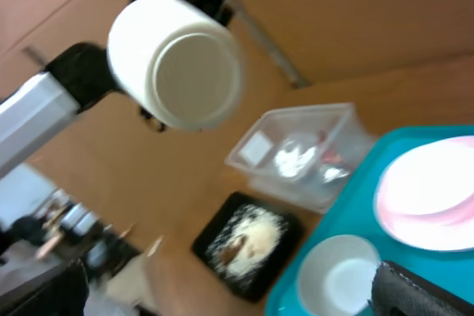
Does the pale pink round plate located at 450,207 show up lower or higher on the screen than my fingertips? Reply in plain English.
In the picture, the pale pink round plate located at 450,207 appears higher than the fingertips.
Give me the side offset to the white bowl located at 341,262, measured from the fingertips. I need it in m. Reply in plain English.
The TCP must translate sideways to align with the white bowl located at 341,262, by 0.163 metres right.
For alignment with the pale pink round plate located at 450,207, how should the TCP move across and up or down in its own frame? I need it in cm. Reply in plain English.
To center the pale pink round plate located at 450,207 on the tool axis, the gripper moves 25.3 centimetres right and 11.4 centimetres down.
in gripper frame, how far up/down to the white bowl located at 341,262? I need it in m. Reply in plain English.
For the arm to point straight at the white bowl located at 341,262, its up/down shift in the gripper frame is 0.242 metres down.
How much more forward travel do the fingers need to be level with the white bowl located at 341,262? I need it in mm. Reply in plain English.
To be level with the white bowl located at 341,262, the gripper must still advance 271 millimetres.
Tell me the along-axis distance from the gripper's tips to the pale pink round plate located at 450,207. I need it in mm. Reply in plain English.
To be level with the pale pink round plate located at 450,207, the gripper must still advance 221 millimetres.
